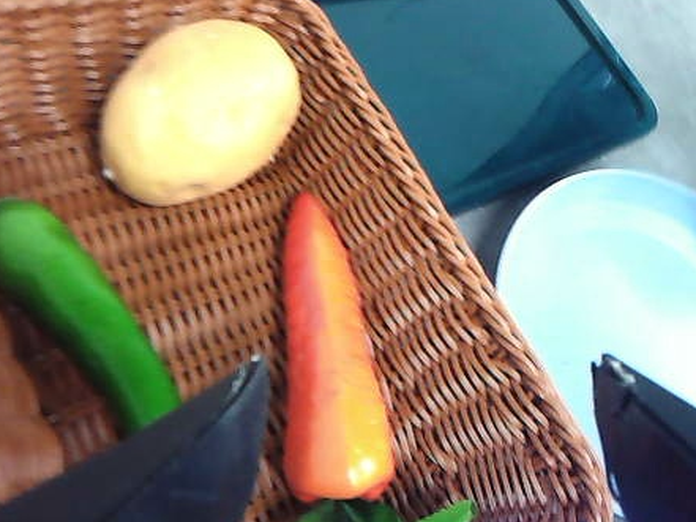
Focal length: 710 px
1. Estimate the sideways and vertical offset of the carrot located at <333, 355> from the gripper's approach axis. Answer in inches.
left 1.5 inches and down 2.7 inches
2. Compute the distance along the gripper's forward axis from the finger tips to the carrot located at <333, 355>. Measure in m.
about 0.130 meters
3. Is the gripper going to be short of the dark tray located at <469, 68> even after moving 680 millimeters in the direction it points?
no
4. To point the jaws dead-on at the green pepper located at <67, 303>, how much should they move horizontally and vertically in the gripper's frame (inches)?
left 5.0 inches and down 1.5 inches
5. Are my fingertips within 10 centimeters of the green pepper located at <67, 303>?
no
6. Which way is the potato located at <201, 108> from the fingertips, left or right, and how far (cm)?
left 9.0 centimeters
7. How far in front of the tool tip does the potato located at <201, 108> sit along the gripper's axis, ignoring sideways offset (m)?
about 0.163 meters
